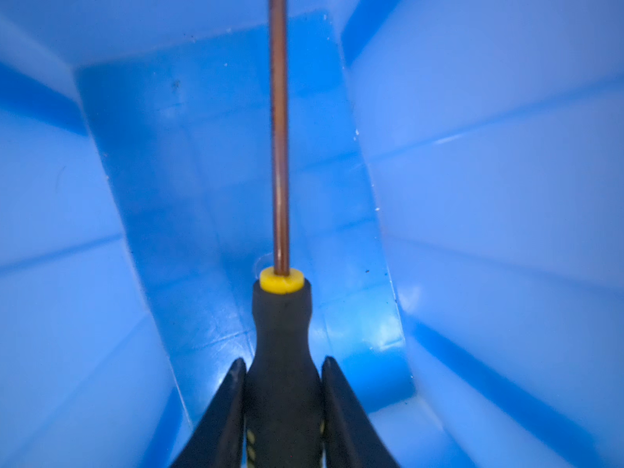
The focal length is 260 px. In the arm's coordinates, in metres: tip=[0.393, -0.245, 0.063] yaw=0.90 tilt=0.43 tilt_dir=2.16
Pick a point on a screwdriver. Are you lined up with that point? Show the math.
Screwdriver: pixel (281, 316)
Going straight down, the gripper lands at: (285, 379)
Error right in the picture: about -0.003 m
Error up in the picture: about 0.028 m
Picture right, in the arm's axes = (cos(yaw), sin(yaw)) = (cos(0.90), sin(0.90)) = (0.622, 0.783)
Picture up, in the arm's axes = (-sin(yaw), cos(yaw)) = (-0.783, 0.622)
Move = error right * picture right + error up * picture up = -0.003 * (0.622, 0.783) + 0.028 * (-0.783, 0.622) = (-0.024, 0.015) m
Target = tip + move = (0.393, -0.245) + (-0.024, 0.015) = (0.369, -0.230) m
Distance to move = sqrt((-0.024)^2 + 0.015^2) = 0.028 m
Lined up (within 0.02 m)? 0.028 >= 0.02, so no
